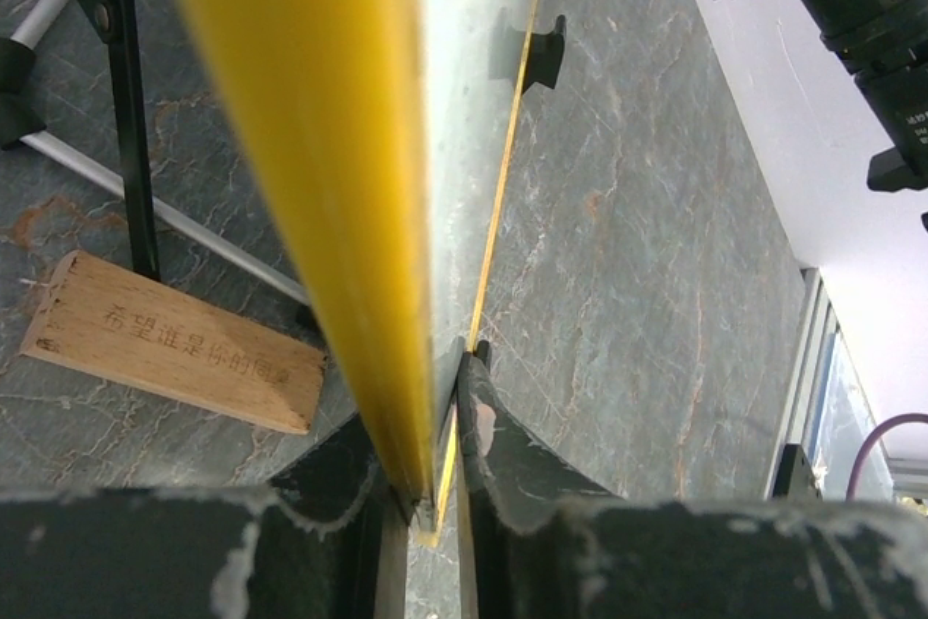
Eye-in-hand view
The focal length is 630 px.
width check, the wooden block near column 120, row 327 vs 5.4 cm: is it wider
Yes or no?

no

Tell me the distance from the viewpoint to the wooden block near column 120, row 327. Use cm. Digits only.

15

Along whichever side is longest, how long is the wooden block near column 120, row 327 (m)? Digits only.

0.07

